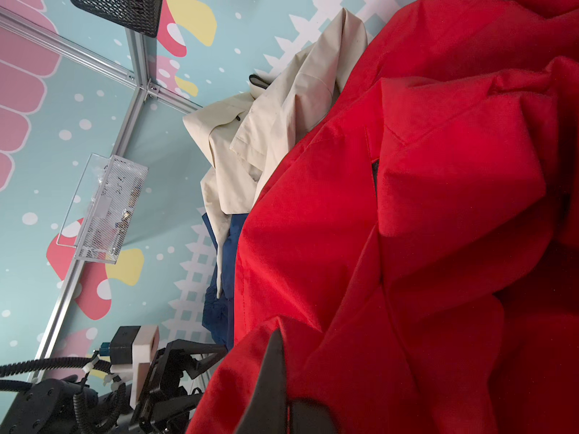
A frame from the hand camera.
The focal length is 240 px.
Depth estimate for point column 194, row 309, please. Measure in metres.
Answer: 0.843
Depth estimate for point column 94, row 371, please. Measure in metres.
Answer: 0.323
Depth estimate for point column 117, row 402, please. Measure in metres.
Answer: 0.322
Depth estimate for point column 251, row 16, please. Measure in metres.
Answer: 0.453
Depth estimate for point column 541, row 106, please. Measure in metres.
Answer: 0.100
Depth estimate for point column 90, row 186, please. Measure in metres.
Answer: 0.703
